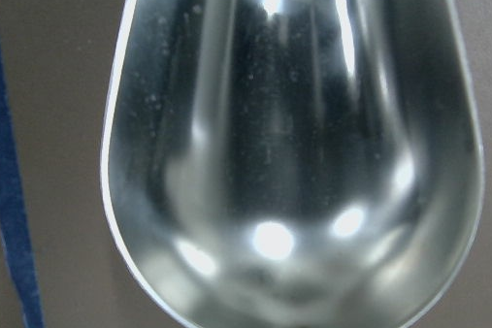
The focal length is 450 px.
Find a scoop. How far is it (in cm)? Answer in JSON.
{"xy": [291, 164], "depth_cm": 14.6}
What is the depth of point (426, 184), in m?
0.149
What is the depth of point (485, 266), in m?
0.214
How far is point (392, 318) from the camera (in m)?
0.131
